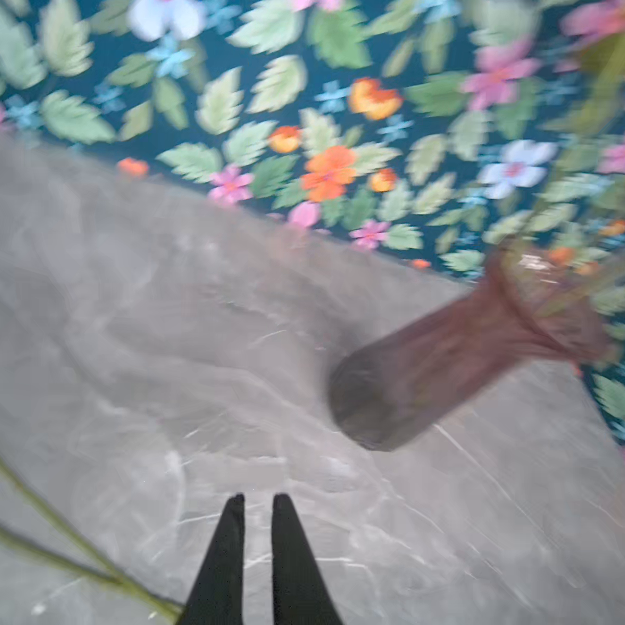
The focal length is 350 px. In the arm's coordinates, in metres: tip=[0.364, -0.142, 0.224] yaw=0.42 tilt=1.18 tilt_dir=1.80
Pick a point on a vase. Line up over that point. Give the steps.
Vase: at (411, 376)
Spot straight below the gripper: (141, 573)
Offset right in the picture ≈ 0.185 m
Offset up in the picture ≈ 0.131 m
Picture right, in the arm's axes = (cos(yaw), sin(yaw)) = (cos(0.42), sin(0.42)) = (0.913, 0.408)
Picture up, in the arm's axes = (-sin(yaw), cos(yaw)) = (-0.408, 0.913)
Move = offset right × picture right + offset up × picture up = 0.185 × (0.913, 0.408) + 0.131 × (-0.408, 0.913) = (0.115, 0.195) m
Target = tip + move = (0.364, -0.142) + (0.115, 0.195) = (0.479, 0.053) m
Distance to move = √(0.115² + 0.195²) = 0.226 m
Lined up before moving (within 0.02 m)? 0.226 ≥ 0.02, so no
